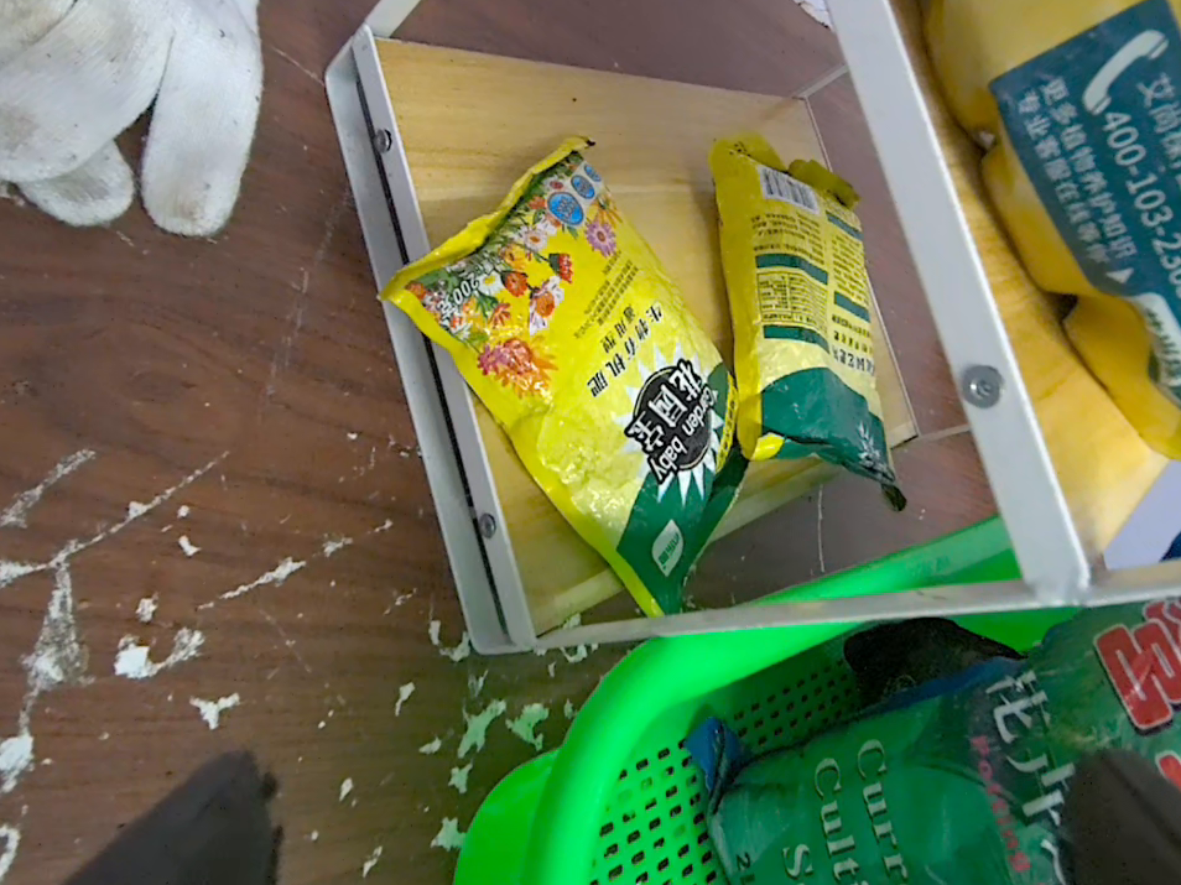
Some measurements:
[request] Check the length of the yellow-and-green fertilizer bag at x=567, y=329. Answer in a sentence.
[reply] A ruler laid along the yellow-and-green fertilizer bag at x=567, y=329 would read about 13.6 centimetres.
